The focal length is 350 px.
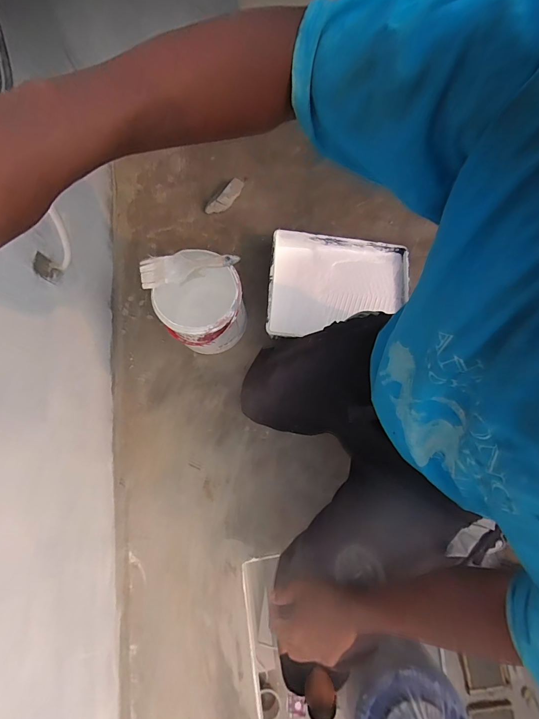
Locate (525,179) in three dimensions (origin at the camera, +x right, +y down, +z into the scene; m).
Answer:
(0.137, -0.096, 0.176)

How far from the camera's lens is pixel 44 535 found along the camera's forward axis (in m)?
0.548

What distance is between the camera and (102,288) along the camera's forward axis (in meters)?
0.865

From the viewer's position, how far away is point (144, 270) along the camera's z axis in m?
0.705

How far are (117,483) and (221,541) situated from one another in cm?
25.2

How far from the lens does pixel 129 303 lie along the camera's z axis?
0.894 m

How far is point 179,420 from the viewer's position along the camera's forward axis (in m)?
0.830

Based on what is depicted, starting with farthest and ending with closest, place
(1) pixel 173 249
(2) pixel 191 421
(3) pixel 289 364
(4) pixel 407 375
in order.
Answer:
1. (1) pixel 173 249
2. (2) pixel 191 421
3. (3) pixel 289 364
4. (4) pixel 407 375

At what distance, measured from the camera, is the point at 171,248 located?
3.116 ft

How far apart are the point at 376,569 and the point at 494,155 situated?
0.513m

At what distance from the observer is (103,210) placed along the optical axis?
34.94 inches

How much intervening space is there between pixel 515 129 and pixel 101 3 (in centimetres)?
62.9

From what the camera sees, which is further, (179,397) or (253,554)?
(179,397)

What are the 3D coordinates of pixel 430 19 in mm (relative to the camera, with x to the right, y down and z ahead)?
(97, -205, 197)

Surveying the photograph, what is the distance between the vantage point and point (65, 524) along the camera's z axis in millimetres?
590

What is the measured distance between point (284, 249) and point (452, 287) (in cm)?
66.5

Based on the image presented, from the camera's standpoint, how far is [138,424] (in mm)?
815

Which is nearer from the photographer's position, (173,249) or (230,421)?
(230,421)

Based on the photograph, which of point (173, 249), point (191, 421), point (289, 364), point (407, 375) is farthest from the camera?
point (173, 249)

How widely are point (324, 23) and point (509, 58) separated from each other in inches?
5.31

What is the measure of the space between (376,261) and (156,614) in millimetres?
908

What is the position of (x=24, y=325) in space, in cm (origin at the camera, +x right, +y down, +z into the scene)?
(-37.2, -5.4, 56.4)

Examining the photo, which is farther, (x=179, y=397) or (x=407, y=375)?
(x=179, y=397)
